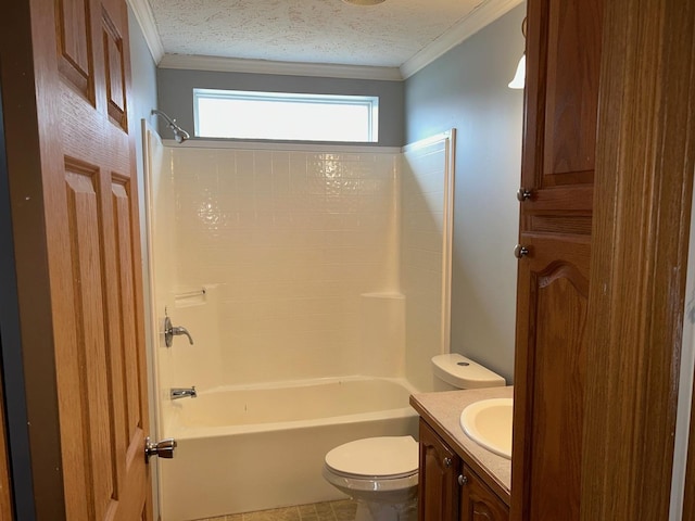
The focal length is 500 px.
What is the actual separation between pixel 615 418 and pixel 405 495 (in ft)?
5.58

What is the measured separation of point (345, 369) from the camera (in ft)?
11.7

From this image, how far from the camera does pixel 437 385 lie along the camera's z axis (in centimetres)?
242

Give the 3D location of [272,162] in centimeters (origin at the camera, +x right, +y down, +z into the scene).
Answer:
(-50, -65, 329)

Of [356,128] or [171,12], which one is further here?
[356,128]

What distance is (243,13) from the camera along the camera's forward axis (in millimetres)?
2326

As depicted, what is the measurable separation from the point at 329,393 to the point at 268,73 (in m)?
2.18

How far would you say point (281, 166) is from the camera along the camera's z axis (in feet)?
10.8

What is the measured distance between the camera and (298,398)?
134 inches

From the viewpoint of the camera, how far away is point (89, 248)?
792 millimetres

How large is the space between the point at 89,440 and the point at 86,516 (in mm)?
106

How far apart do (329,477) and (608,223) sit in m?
1.89

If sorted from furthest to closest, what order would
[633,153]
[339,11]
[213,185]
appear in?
[213,185] → [339,11] → [633,153]

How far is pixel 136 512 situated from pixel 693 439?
42.1 inches

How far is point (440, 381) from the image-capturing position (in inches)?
93.1

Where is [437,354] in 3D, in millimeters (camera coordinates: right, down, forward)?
(519, 544, 2875)

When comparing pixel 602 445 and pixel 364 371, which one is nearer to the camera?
pixel 602 445

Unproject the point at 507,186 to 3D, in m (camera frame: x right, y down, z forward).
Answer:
(0.69, -0.32, 2.14)

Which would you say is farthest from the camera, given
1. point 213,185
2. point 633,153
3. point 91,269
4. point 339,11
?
point 213,185

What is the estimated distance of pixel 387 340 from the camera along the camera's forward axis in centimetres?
348

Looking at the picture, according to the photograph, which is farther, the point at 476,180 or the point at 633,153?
the point at 476,180

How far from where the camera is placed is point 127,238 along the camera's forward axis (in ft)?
3.61

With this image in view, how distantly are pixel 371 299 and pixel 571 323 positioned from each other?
2709mm
